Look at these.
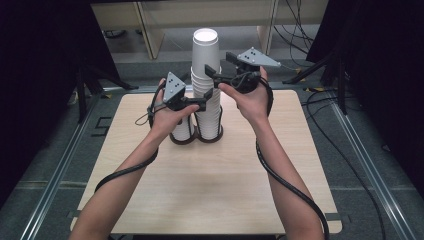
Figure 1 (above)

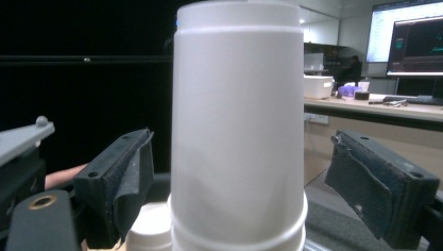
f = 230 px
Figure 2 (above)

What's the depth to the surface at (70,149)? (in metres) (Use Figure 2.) 1.10 m
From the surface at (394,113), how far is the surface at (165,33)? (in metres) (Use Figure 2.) 1.19 m
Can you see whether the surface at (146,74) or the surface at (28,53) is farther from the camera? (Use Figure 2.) The surface at (146,74)
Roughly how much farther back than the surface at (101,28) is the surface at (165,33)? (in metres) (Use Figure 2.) 0.25 m
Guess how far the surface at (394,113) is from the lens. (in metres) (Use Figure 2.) 0.89 m
